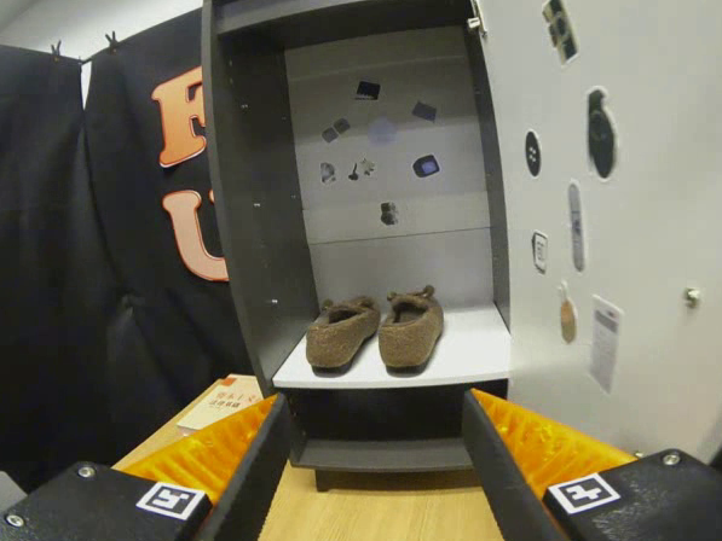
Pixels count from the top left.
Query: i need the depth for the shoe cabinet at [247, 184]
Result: Looks like 53.4 centimeters.
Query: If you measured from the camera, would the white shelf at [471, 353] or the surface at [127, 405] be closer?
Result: Should be the white shelf at [471, 353].
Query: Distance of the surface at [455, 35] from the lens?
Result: 61.2 centimeters, roughly.
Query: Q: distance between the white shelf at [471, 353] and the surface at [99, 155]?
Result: About 123.3 centimeters.
